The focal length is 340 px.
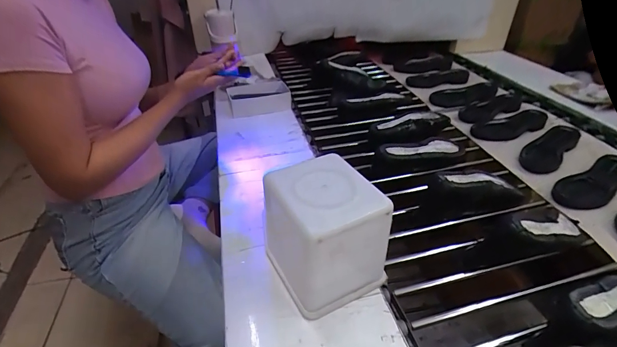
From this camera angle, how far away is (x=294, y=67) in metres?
1.44

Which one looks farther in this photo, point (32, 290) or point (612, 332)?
point (32, 290)

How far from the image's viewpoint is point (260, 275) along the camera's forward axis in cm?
54.3

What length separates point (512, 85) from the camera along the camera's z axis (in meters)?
1.24

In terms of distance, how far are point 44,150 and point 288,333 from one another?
464 mm

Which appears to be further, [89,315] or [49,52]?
[89,315]

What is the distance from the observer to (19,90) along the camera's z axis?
1.547ft

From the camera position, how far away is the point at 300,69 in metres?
1.46

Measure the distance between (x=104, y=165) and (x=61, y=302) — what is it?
115.4 cm

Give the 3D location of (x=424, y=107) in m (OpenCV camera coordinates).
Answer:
(0.387, -0.223, 1.129)

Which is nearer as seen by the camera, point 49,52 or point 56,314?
point 49,52

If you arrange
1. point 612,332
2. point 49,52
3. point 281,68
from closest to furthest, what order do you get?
point 612,332, point 49,52, point 281,68

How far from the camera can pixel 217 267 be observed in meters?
0.73

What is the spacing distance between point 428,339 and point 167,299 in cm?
51.3

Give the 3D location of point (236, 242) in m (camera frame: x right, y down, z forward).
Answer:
(-0.128, 0.122, 0.600)

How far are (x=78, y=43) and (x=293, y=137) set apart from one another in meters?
0.50

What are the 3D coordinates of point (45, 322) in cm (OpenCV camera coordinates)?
(-108.2, 61.3, 139.0)

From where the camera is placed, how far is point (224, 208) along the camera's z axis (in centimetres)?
67.1

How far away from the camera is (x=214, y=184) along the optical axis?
92.7 cm

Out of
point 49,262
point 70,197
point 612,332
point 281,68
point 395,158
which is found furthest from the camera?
point 49,262

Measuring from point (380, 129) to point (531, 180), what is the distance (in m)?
0.38

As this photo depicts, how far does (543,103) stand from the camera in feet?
3.64

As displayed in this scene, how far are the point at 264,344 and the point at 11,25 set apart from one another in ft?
1.75
